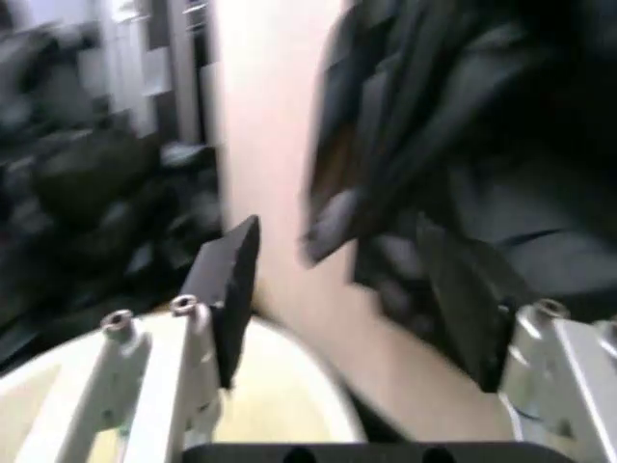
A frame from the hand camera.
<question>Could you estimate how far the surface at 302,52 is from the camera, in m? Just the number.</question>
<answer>0.462</answer>
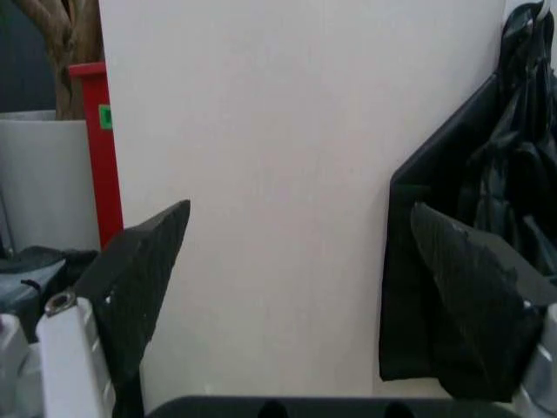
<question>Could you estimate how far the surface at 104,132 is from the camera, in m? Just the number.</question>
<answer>0.630</answer>
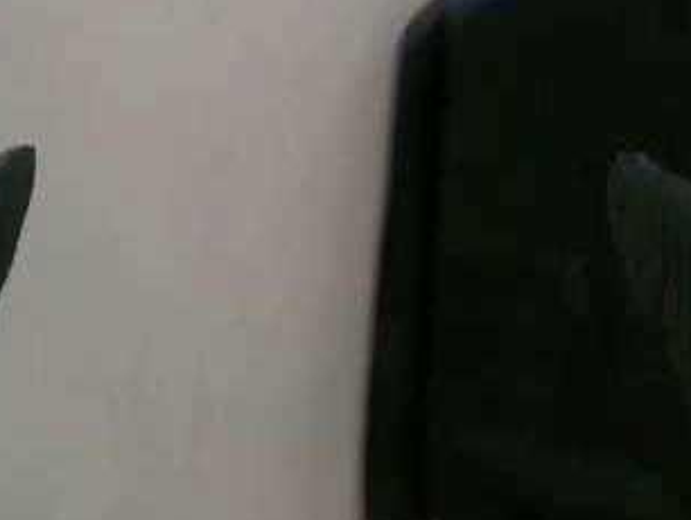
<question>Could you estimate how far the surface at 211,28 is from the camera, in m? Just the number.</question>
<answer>0.419</answer>
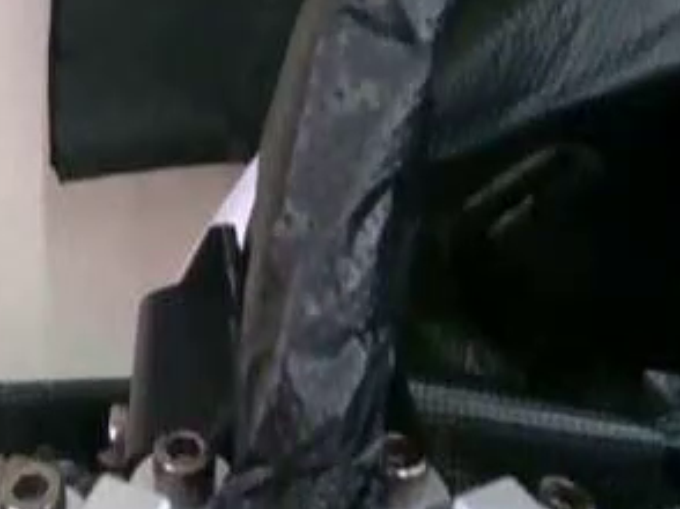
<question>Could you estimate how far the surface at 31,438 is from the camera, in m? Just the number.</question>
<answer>0.457</answer>
